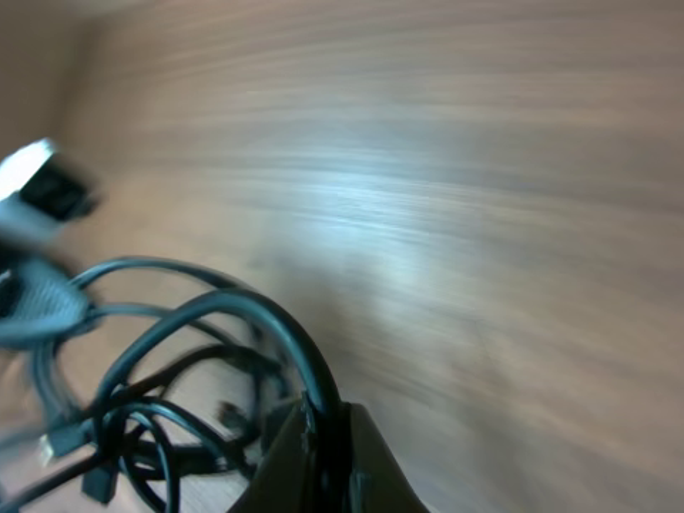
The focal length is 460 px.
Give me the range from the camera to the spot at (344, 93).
around 17.6 inches
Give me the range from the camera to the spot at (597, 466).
around 11.0 inches
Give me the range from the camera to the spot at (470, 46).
around 14.9 inches
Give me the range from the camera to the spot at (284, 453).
around 2.7 inches
